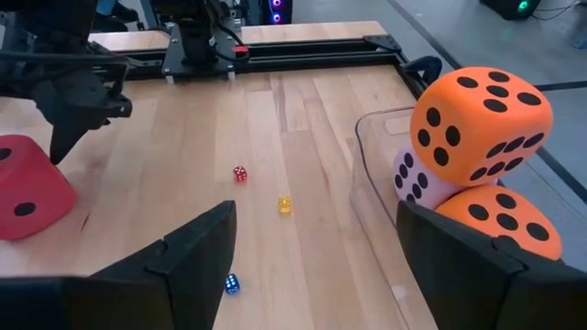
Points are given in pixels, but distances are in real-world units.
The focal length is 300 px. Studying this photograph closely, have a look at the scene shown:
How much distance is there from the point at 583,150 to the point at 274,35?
6.296 ft

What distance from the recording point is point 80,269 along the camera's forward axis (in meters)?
0.302

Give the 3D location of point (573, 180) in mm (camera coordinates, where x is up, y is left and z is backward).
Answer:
(-84, -1410, -1480)

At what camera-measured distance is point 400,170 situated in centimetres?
35.0

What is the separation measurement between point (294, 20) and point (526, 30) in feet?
6.595

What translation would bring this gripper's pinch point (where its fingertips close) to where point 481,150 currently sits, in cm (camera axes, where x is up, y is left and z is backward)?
(2.8, -13.7, -12.2)

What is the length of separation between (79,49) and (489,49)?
2.827 meters

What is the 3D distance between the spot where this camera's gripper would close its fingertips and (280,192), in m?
0.264

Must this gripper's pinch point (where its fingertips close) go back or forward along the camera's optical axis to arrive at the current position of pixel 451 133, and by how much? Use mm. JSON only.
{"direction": "forward", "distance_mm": 139}

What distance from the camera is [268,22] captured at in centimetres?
232.9

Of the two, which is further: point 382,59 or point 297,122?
point 382,59

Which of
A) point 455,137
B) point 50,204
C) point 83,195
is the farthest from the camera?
point 83,195

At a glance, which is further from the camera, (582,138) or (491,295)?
(582,138)

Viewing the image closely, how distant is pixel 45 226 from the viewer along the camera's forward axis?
1.088 feet

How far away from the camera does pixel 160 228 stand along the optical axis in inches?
13.18

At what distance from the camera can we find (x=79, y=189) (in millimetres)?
368

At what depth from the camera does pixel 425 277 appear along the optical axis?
89mm

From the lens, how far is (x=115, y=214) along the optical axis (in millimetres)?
345

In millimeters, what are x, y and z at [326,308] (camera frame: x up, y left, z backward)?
(-138, -32, -283)

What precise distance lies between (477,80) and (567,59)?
9.448 ft

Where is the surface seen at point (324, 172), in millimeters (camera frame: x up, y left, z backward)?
(-12, -41, -394)

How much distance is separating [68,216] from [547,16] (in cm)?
381.3

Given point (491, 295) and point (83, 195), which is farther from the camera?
point (83, 195)

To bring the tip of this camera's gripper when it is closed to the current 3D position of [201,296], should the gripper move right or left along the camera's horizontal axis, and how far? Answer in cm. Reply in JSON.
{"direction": "left", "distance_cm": 3.4}

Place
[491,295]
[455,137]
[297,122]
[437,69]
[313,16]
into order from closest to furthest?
[491,295] → [455,137] → [297,122] → [437,69] → [313,16]

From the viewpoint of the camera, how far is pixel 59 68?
0.873 ft

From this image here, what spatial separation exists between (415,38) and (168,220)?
2631 millimetres
